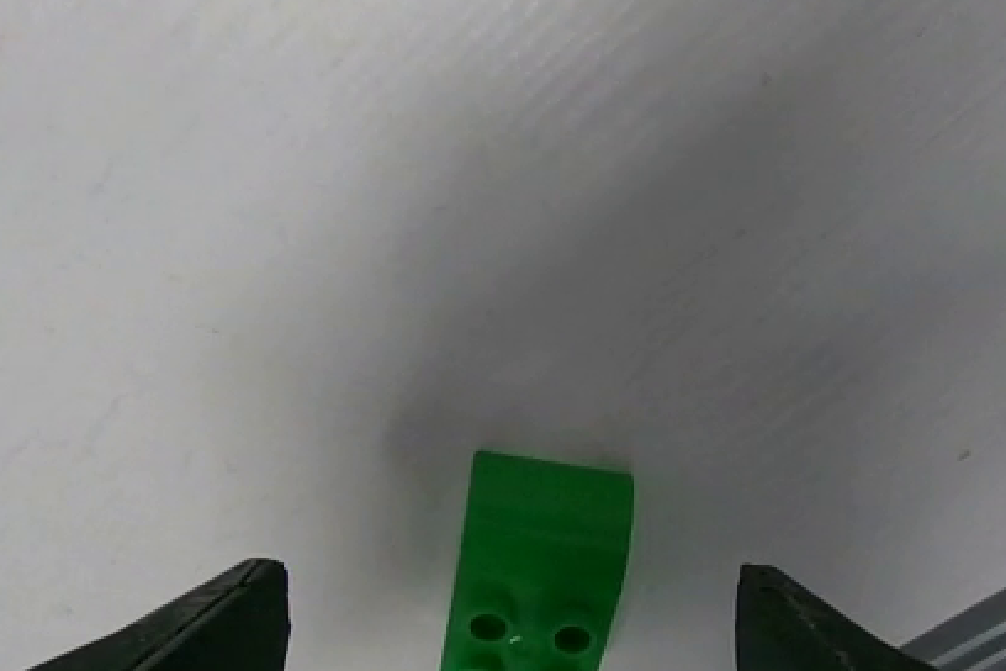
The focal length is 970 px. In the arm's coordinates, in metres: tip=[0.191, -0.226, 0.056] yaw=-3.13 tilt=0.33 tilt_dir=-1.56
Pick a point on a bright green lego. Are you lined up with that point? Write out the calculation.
Bright green lego: at (546, 539)
Going straight down, the gripper lands at: (513, 480)
Error right in the image ≈ 0.006 m
Error up in the image ≈ -0.008 m
Image right, in the arm's axes = (cos(yaw), sin(yaw)) = (cos(-3.13), sin(-3.13)) = (-1.000, -0.012)
Image up, in the arm's axes = (-sin(yaw), cos(yaw)) = (0.012, -1.000)
Move = error right · image right + error up · image up = 0.006 · (-1.000, -0.012) + (-0.008) · (0.012, -1.000) = (-0.006, 0.008) m
Target = tip + move = (0.191, -0.226) + (-0.006, 0.008) = (0.185, -0.218) m
Length of the move = √((-0.006)² + 0.008²) = 0.010 m
Lined up (within 0.02 m)? 0.010 < 0.02, so yes
